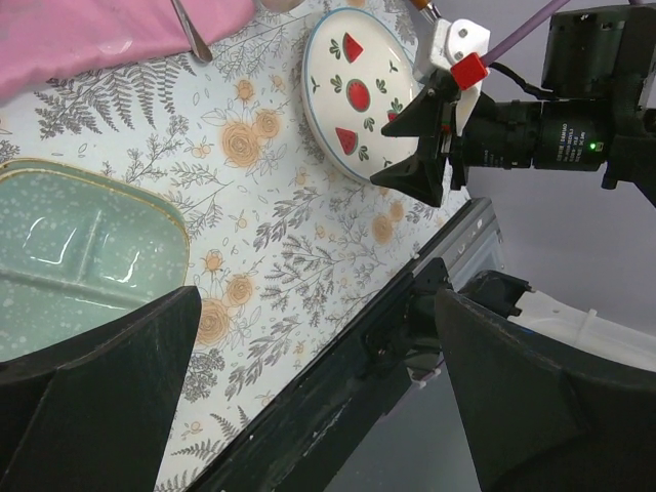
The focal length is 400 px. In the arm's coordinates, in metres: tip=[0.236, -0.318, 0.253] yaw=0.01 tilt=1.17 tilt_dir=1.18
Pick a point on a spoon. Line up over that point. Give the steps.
Spoon: at (199, 48)
Where the gripper would land: (121, 300)
Offset right in the picture ~ 0.044 m
Offset up in the picture ~ 0.227 m
Picture right, in the arm's axes = (cos(yaw), sin(yaw)) = (cos(0.01), sin(0.01)) = (1.000, 0.010)
Picture up, in the arm's axes = (-sin(yaw), cos(yaw)) = (-0.010, 1.000)
Move = offset right * picture right + offset up * picture up = 0.044 * (1.000, 0.010) + 0.227 * (-0.010, 1.000) = (0.042, 0.227) m
Goal = tip + move = (0.236, -0.318) + (0.042, 0.227) = (0.278, -0.091) m
Length of the move = sqrt(0.042**2 + 0.227**2) = 0.231 m
Already lined up (within 0.02 m)? 0.231 >= 0.02, so no
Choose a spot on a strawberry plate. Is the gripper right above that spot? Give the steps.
Strawberry plate: at (359, 82)
Where the gripper would land: (121, 300)
Offset right in the picture ~ 0.240 m
Offset up in the picture ~ 0.264 m
Picture right, in the arm's axes = (cos(yaw), sin(yaw)) = (cos(0.01), sin(0.01)) = (1.000, 0.010)
Picture up, in the arm's axes = (-sin(yaw), cos(yaw)) = (-0.010, 1.000)
Move = offset right * picture right + offset up * picture up = 0.240 * (1.000, 0.010) + 0.264 * (-0.010, 1.000) = (0.237, 0.266) m
Goal = tip + move = (0.236, -0.318) + (0.237, 0.266) = (0.473, -0.052) m
Length of the move = sqrt(0.237**2 + 0.266**2) = 0.356 m
Lined up (within 0.02 m)? 0.356 >= 0.02, so no
